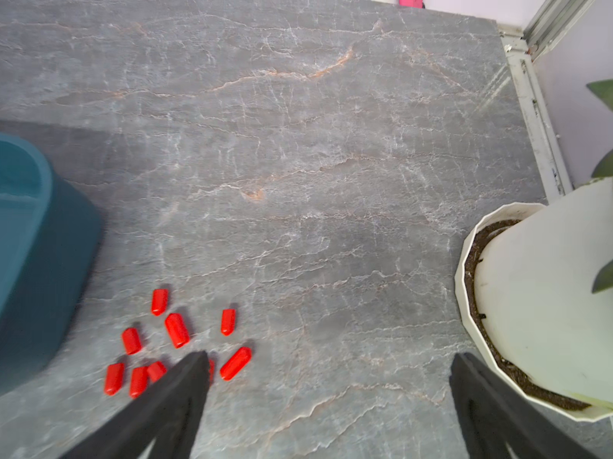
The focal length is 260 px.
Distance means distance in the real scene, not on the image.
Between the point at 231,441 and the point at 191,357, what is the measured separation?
12.4 cm

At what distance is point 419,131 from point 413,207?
94mm

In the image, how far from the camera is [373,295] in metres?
0.225

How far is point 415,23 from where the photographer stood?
0.350 metres

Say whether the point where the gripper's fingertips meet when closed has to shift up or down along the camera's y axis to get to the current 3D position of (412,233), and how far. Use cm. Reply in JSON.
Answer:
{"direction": "up", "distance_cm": 4.5}

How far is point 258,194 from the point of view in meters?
0.252

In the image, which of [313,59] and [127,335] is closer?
[127,335]

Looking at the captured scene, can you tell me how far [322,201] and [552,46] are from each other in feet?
1.362

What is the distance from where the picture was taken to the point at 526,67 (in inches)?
13.34

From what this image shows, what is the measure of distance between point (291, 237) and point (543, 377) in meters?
0.209

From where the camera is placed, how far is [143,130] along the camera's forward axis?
0.886 ft

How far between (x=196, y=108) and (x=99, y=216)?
0.134 metres

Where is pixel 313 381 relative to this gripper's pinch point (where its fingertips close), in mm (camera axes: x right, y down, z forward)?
(-2, 61, 106)

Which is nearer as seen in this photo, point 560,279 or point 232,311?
point 560,279

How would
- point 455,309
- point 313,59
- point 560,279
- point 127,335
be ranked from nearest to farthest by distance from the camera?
point 560,279 < point 127,335 < point 455,309 < point 313,59

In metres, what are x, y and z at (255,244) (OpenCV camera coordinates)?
(-0.044, 0.013, 0.236)

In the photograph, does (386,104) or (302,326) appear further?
(386,104)

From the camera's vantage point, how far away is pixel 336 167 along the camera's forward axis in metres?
0.266

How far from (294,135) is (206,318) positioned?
7.25 inches

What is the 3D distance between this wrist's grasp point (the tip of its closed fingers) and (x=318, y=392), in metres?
0.123

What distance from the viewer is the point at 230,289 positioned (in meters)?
0.222

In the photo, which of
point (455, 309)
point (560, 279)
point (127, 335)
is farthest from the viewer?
point (455, 309)

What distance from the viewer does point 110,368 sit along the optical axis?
0.195 m

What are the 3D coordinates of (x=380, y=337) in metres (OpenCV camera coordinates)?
(0.063, 0.084, 0.213)

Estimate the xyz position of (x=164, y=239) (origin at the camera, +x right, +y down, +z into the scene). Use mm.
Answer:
(-121, 8, 235)

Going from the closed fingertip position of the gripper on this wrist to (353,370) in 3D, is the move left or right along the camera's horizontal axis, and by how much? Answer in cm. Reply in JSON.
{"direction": "right", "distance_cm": 2.9}

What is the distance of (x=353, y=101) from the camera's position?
0.973 feet
